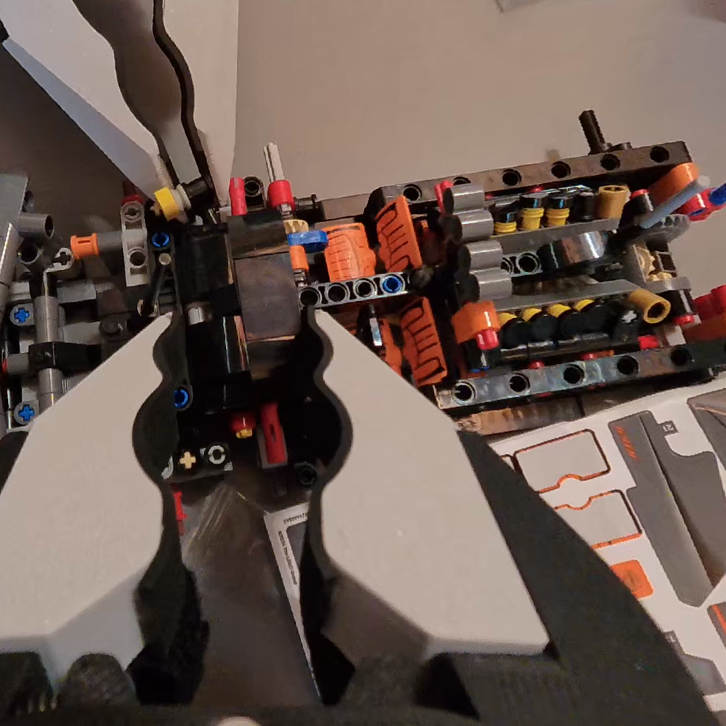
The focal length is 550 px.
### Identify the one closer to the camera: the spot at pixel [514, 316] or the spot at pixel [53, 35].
spot at pixel [53, 35]

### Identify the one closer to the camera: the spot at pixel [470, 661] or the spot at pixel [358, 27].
spot at pixel [470, 661]

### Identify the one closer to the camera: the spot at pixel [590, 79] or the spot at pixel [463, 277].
spot at pixel [463, 277]

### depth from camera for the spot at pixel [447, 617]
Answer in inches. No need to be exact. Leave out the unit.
3

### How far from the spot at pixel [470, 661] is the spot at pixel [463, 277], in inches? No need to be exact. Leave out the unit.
4

